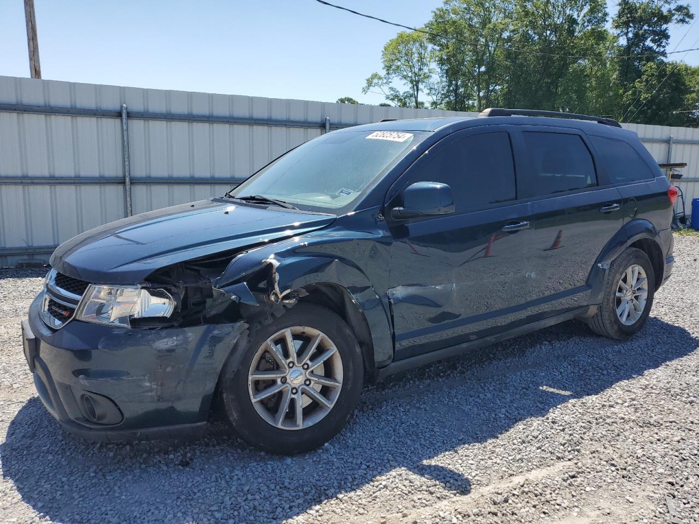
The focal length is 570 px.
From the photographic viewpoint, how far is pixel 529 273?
13.4ft

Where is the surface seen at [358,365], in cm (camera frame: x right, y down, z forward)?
(5, 59, 320)

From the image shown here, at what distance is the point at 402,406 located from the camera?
3695 millimetres

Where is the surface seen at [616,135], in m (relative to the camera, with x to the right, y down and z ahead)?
(2.41, -1.14, 5.09)

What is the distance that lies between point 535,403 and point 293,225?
79.5 inches

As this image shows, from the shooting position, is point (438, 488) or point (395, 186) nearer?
point (438, 488)

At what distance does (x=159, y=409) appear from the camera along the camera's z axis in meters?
2.73

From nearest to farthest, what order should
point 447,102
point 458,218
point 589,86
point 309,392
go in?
point 309,392, point 458,218, point 589,86, point 447,102

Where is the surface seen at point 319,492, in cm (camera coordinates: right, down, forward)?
(-15, 112, 274)

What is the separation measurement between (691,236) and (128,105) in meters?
13.4

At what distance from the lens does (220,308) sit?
9.23ft

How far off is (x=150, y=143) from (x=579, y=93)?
43709mm

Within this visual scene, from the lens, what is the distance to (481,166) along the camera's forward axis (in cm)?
394

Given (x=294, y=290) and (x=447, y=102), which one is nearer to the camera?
(x=294, y=290)

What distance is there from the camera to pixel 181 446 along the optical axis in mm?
3156

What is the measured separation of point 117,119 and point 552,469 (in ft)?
28.2

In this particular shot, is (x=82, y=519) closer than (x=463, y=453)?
Yes

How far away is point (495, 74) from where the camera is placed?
52.0m

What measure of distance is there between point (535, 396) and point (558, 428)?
1.61 ft

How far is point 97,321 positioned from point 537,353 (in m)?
3.46

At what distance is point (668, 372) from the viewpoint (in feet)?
14.3

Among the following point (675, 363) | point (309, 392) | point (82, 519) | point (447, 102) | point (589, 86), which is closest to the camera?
point (82, 519)

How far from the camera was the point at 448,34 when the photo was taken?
55031 mm
